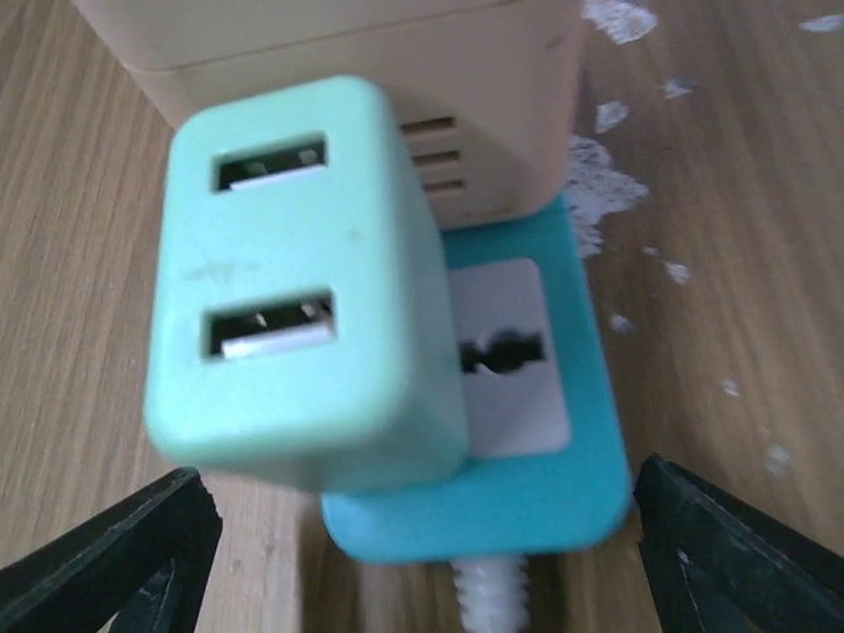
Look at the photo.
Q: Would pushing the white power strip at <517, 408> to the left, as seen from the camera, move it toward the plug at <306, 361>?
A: yes
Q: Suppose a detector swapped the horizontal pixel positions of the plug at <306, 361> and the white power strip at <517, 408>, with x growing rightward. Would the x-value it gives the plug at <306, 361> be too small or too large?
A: too large
